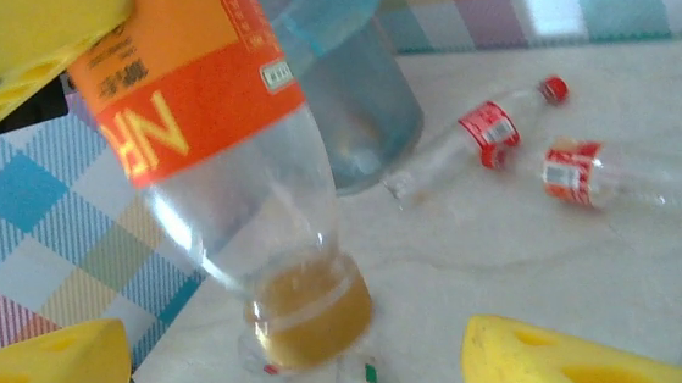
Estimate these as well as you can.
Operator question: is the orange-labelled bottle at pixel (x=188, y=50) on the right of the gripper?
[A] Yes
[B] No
B
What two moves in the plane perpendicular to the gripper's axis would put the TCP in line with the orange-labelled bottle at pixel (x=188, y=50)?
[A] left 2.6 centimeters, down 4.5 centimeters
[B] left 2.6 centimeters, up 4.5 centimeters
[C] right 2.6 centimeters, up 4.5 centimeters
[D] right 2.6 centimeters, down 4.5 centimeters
B
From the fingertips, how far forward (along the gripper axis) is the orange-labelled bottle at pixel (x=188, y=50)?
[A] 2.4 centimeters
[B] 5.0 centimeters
B
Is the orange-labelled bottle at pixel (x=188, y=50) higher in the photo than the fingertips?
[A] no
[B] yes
B
